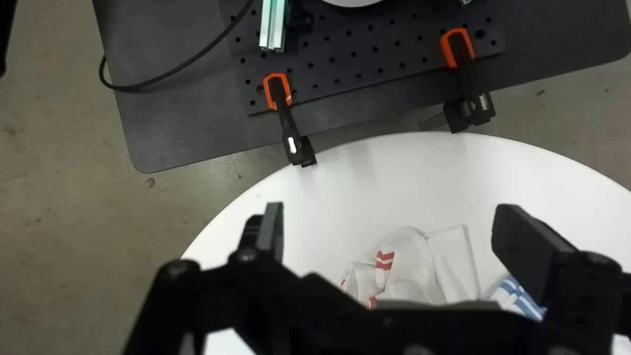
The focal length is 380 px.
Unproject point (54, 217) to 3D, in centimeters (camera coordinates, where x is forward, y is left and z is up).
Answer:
(169.5, 115.8, -17.8)

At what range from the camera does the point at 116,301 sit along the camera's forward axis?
1.691 m

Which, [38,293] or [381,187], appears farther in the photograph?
[38,293]

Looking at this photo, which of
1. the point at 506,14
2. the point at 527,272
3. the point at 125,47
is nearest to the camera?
the point at 527,272

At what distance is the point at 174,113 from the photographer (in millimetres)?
523

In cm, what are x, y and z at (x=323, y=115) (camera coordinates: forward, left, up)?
(49.7, -1.1, 8.0)

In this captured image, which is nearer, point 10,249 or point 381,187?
point 381,187

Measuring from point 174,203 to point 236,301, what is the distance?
162.8 cm

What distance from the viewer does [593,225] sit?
52.3 centimetres

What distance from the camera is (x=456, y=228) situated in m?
0.560

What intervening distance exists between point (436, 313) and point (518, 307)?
0.511 m

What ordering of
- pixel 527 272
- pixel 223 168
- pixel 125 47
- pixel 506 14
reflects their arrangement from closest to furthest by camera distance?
pixel 527 272 < pixel 506 14 < pixel 125 47 < pixel 223 168

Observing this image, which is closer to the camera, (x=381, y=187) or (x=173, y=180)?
(x=381, y=187)

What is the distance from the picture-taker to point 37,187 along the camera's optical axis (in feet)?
5.564

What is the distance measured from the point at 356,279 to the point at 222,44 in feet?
1.258

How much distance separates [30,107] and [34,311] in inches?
36.18

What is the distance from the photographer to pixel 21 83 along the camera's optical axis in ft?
5.490

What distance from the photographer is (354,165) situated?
587 mm

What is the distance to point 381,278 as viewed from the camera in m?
0.560

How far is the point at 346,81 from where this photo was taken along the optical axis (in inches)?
18.96

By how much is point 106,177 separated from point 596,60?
5.696 ft

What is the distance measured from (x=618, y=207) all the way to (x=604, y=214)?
19 mm

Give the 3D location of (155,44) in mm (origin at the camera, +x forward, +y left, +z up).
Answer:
(520, 219, 182)
